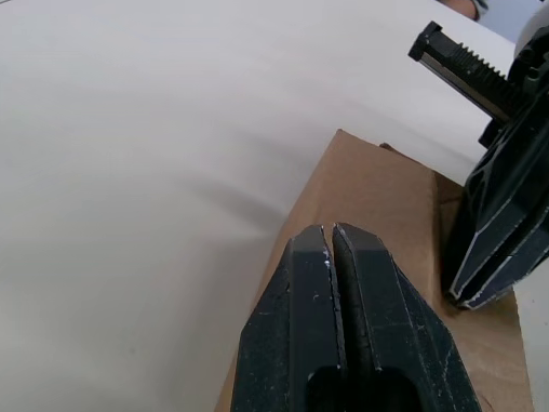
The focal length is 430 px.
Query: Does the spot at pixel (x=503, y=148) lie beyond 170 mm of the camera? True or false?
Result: False.
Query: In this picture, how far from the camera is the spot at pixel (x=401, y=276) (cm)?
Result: 7.1
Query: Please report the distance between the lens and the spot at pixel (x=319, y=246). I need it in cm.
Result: 7.9
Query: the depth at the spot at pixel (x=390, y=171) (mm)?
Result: 137
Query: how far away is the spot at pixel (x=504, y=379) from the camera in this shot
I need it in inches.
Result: 3.9
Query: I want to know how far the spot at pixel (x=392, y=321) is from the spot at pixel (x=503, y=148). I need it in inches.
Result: 3.4
